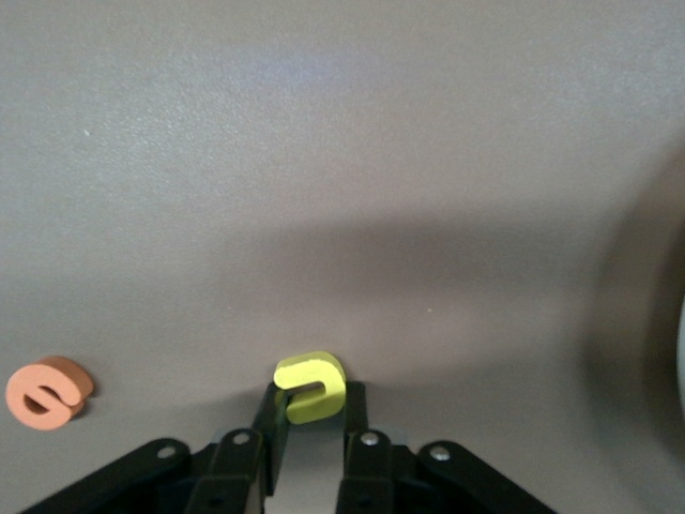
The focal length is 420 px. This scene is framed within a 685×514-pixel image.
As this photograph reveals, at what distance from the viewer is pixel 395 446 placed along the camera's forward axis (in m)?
0.123

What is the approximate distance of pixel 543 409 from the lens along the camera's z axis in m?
0.158

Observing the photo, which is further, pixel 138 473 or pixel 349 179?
pixel 349 179

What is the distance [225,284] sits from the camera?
152 millimetres

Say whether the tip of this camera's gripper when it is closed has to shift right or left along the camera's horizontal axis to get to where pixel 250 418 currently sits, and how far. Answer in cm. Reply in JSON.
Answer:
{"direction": "left", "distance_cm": 2.6}

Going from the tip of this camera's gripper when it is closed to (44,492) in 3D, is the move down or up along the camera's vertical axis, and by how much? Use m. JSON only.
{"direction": "down", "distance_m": 0.034}

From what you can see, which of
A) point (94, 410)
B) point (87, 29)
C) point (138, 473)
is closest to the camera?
point (138, 473)

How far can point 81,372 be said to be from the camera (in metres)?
0.156

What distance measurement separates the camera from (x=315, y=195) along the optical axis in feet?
0.481

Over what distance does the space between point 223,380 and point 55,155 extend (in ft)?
0.331

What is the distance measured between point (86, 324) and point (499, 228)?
0.157 m

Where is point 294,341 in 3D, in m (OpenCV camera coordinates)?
(-0.019, 0.031, 0.155)

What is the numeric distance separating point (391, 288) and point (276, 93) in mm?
79

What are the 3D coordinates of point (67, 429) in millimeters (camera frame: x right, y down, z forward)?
(-109, 67, 161)

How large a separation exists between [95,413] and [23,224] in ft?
0.251

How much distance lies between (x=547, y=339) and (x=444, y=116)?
9.0 cm

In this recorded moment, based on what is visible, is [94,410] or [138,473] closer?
[138,473]

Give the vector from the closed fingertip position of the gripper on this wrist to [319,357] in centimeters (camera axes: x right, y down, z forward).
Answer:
(0.2, -2.4, -1.4)

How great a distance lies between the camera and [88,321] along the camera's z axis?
154 mm

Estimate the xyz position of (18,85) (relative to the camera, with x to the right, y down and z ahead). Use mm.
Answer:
(-112, -60, 142)

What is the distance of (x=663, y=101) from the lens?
141mm

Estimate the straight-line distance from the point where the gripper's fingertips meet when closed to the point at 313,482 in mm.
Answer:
29

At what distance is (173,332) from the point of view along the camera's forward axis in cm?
15.5

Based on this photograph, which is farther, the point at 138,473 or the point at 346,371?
the point at 346,371

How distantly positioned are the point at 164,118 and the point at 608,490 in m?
0.219

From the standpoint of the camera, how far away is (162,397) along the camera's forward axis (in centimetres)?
15.9

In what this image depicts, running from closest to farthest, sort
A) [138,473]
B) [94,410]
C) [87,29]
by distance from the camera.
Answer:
[138,473], [87,29], [94,410]
